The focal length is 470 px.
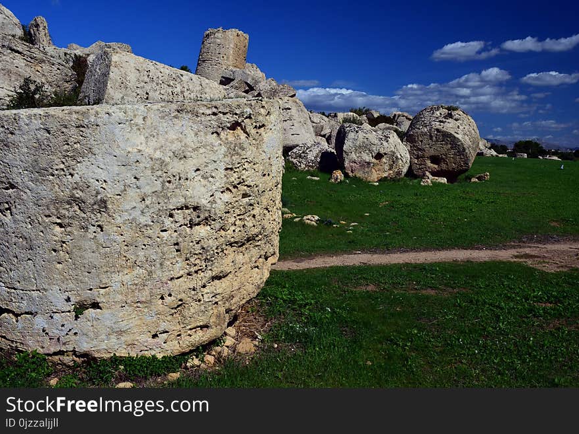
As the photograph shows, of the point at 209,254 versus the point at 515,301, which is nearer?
the point at 209,254

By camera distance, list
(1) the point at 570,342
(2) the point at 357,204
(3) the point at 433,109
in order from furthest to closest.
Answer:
(3) the point at 433,109 → (2) the point at 357,204 → (1) the point at 570,342

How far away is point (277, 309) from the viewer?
6.98 meters

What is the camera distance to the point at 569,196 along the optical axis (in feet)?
56.5

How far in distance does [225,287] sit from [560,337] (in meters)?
4.69

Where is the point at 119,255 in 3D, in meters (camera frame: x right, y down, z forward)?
(-1.76, 0.40, 4.84)

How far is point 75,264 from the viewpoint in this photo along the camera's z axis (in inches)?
189

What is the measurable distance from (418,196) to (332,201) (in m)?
3.41

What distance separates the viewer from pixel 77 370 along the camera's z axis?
16.9ft

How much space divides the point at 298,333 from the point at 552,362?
3220 mm

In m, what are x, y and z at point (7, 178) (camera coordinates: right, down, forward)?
(-2.88, -0.40, 4.78)

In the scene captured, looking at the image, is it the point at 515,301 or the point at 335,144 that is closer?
the point at 515,301

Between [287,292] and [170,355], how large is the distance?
2653 millimetres

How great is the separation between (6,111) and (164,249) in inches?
82.4

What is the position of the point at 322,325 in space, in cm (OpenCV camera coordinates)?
(47, 153, 663)

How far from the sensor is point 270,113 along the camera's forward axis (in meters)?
5.87

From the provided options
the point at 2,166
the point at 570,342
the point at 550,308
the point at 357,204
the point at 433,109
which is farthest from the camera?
the point at 433,109

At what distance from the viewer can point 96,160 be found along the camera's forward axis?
4.68m

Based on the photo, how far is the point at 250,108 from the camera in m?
5.52

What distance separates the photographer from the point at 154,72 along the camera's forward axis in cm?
625

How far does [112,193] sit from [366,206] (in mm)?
11530

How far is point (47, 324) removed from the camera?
16.3ft
